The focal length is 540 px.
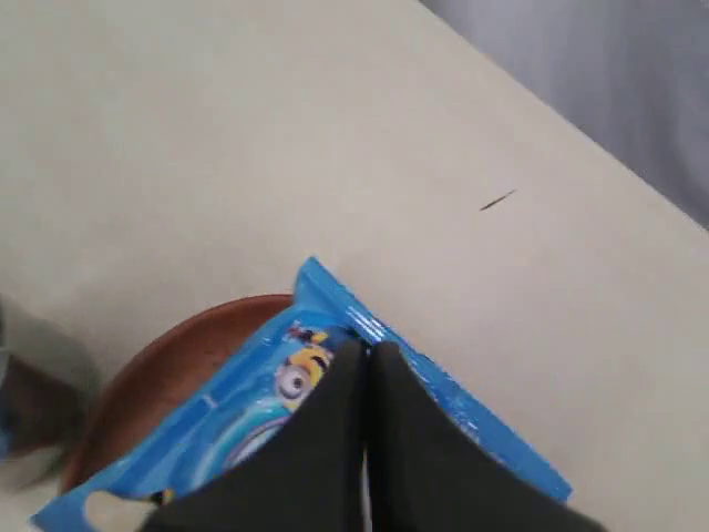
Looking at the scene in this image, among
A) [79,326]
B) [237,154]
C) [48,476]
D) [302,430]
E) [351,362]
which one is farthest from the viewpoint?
[237,154]

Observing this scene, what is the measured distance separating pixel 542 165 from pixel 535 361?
0.11 meters

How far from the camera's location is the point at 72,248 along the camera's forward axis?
256mm

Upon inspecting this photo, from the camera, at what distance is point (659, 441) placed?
24.4 cm

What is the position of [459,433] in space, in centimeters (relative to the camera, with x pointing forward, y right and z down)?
(8.1, 1.6, 2.8)

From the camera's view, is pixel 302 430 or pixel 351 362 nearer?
pixel 302 430

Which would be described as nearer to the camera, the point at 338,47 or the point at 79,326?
the point at 79,326

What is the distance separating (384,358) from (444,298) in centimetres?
15.8

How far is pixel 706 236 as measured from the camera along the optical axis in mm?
288

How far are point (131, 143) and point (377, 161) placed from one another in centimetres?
12.6

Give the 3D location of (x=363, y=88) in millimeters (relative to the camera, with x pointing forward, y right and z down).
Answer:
(307, 6, -87)

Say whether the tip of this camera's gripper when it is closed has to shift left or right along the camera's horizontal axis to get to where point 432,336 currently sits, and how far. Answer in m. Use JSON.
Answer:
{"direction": "right", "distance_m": 0.035}

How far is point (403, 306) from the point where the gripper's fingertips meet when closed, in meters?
0.14

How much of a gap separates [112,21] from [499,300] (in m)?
0.26

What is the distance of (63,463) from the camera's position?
21.8 cm

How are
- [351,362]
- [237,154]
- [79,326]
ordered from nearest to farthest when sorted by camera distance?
1. [351,362]
2. [79,326]
3. [237,154]

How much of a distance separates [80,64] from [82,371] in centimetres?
16.7

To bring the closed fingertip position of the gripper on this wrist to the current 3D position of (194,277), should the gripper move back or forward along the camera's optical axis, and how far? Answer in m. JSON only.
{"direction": "forward", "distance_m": 0.136}

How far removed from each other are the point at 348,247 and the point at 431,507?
0.21 meters

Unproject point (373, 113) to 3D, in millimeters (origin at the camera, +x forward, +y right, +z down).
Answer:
(301, 11, -71)

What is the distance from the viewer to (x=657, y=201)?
0.29m

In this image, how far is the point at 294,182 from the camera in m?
0.28

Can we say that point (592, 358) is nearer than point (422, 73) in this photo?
Yes

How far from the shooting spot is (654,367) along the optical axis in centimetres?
25.8

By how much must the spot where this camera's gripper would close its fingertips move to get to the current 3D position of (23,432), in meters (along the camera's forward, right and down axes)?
(0.051, -0.104, 0.025)

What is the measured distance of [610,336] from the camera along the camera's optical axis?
262 millimetres

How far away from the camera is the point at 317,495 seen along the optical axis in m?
0.06
